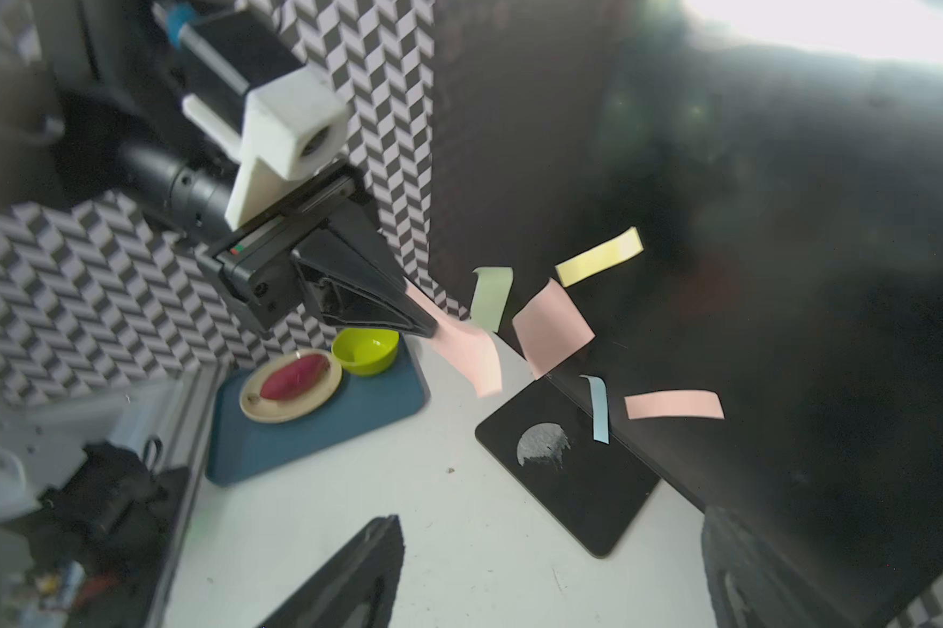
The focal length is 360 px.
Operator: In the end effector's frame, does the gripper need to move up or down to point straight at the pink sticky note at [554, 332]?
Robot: Down
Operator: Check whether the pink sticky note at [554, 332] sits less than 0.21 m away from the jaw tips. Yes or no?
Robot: No
